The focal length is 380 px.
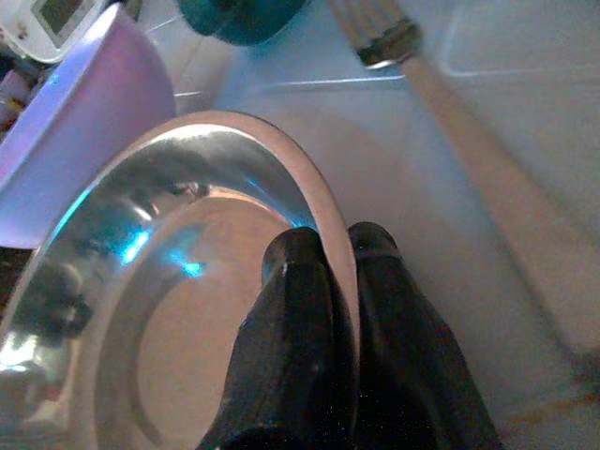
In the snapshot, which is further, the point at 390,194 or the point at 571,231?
the point at 390,194

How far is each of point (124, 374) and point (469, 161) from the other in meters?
0.15

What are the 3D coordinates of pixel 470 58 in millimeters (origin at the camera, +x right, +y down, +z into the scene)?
(52, -49, 114)

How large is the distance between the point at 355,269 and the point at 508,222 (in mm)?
40

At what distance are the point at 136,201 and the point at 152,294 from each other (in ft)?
0.14

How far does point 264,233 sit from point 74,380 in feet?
0.35

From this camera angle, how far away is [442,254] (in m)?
0.10

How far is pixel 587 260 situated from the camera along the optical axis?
0.07 m

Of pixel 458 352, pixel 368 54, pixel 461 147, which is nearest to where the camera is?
pixel 458 352

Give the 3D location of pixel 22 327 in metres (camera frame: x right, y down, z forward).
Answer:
(-0.119, 0.046, 0.162)

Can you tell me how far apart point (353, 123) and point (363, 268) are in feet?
0.26

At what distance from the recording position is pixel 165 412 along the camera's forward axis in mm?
137

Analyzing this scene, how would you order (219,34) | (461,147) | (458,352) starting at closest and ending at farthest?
1. (458,352)
2. (461,147)
3. (219,34)

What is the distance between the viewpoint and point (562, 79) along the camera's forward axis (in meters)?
0.10

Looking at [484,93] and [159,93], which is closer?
[484,93]

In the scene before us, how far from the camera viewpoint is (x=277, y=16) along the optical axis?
0.18 metres

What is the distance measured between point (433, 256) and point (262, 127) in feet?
0.18

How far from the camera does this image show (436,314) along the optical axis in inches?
2.57

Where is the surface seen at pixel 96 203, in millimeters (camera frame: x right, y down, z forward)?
(-86, -7, 160)

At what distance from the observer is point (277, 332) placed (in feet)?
0.20

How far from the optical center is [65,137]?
151mm

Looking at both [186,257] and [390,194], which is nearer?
[390,194]

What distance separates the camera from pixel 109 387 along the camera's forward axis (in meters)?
0.16
